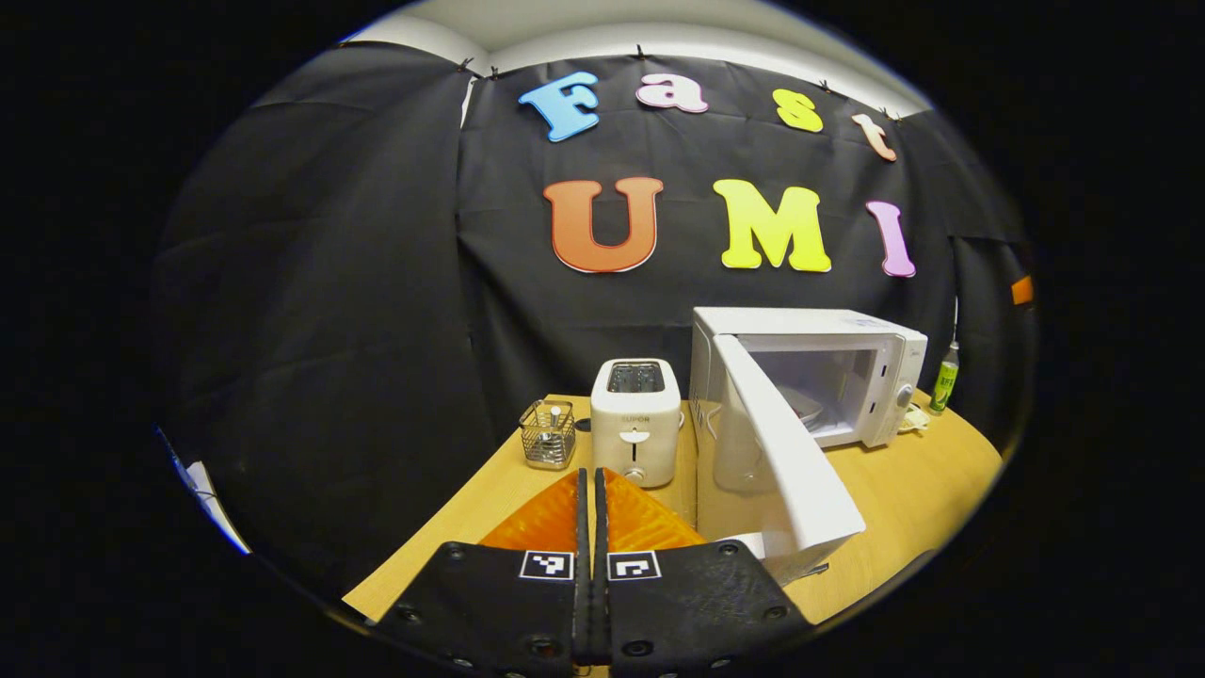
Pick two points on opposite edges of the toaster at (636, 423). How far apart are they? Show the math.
True size: about 11.7 cm
Endpoints: (592, 423), (682, 423)
Size in pixels = 682 - 592 = 90 px
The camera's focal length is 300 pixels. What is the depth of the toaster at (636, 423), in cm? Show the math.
Depth = focal length * true size / size in pixels = 300 * 11.7 / 90 = 39.0 cm
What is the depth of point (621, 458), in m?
0.376
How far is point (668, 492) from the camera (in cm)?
38.0
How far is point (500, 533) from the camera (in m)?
0.078
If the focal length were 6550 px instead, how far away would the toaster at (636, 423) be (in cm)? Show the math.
Depth = focal length * true size / size in pixels = 6550 * 11.7 / 90 = 851.5 cm
